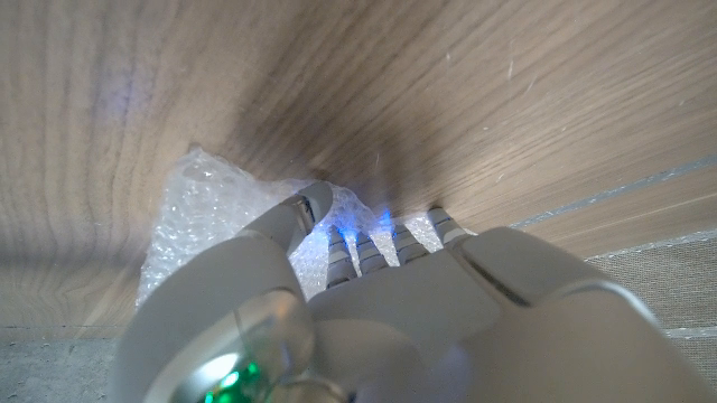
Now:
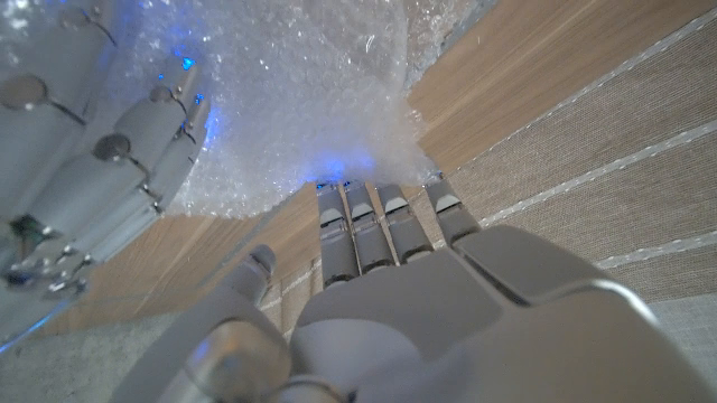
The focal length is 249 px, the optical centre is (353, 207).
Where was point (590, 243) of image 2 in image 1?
out of view
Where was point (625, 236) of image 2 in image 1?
out of view
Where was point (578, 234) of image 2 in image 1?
out of view
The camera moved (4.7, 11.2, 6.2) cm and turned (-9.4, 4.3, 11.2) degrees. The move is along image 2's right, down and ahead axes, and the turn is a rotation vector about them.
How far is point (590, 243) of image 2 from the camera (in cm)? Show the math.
Same point in image 1: out of view, so can't triangulate
Depth by eye ≈ 35.1 cm
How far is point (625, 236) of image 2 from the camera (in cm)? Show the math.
Same point in image 1: out of view, so can't triangulate
Depth by eye ≈ 32.9 cm
